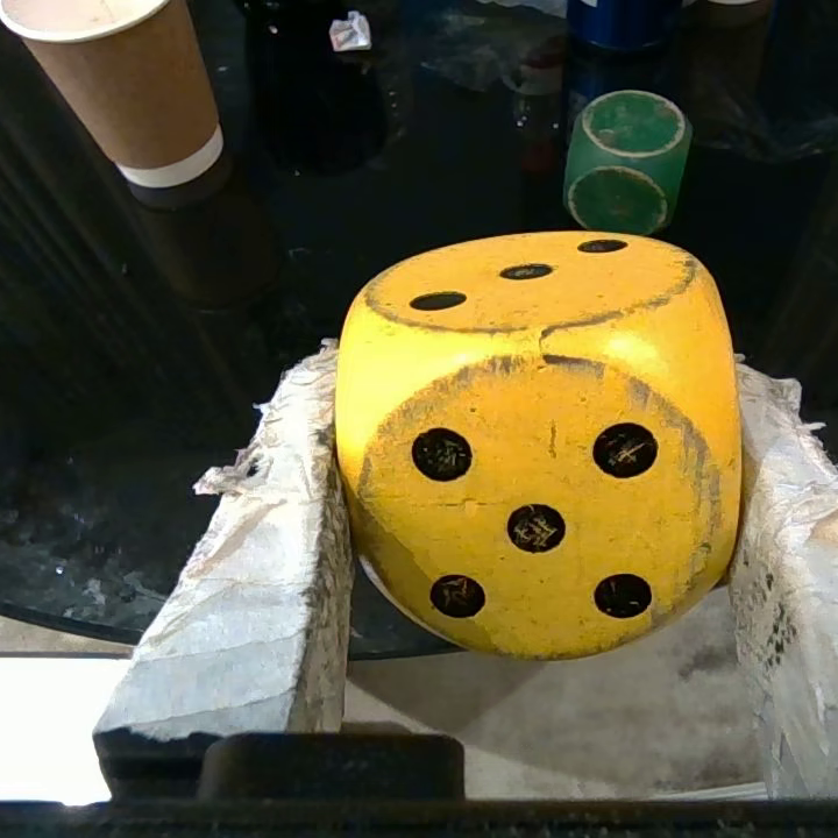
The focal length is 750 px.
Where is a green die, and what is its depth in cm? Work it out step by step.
Location: (627, 163)
Opposite edges: (567, 151), (684, 172)
Apparent span = √((684 − 567)² + (172 − 151)²) = 119 px
Actual span ≈ 5.2 cm
Depth = focal length × actual span / apparent span = 750 × 5.2 / 119 = 32.8 cm
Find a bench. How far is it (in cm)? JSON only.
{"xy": [69, 383], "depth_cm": 33.6}
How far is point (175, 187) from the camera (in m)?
0.395
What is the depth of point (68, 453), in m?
0.318
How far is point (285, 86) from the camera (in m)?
0.430
